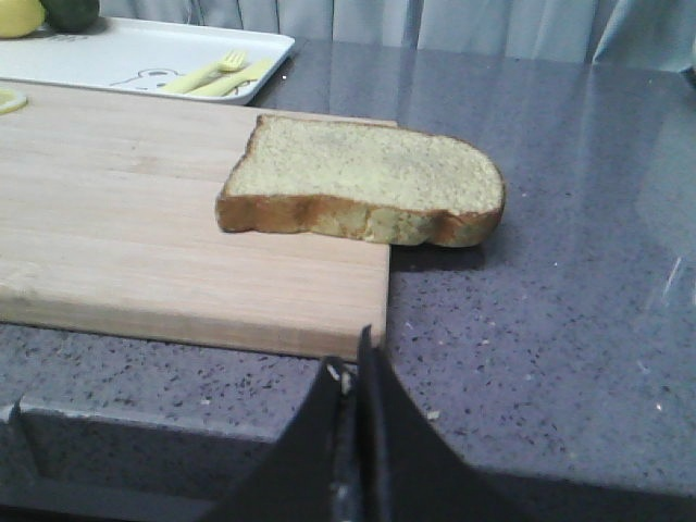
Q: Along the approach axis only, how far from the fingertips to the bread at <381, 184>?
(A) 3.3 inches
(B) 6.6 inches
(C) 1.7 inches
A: B
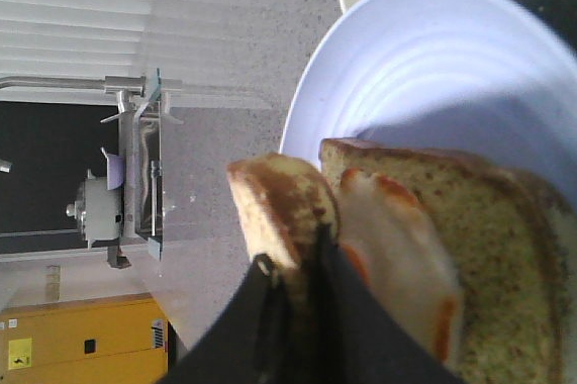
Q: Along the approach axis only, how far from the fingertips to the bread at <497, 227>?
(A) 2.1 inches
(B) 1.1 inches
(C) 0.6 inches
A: B
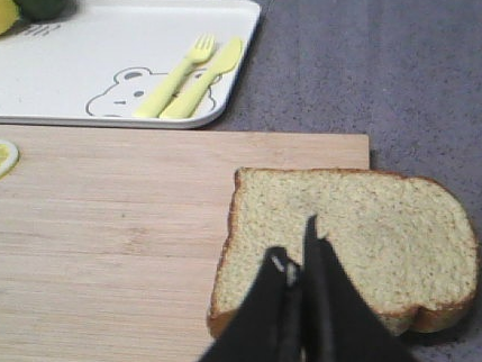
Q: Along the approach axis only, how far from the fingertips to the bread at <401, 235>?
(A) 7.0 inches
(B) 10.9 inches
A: A
